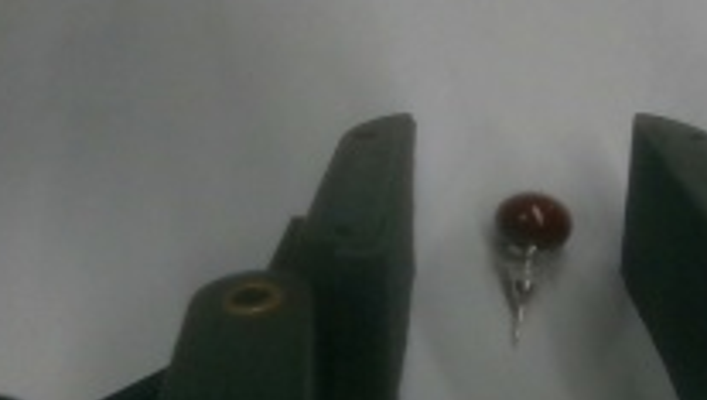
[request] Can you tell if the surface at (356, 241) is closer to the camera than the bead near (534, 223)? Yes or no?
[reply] Yes.
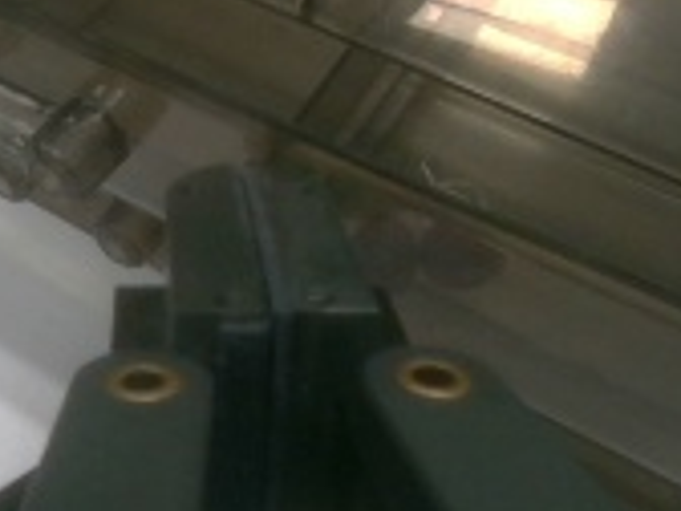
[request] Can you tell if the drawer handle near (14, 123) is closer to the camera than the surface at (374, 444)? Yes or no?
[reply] No.
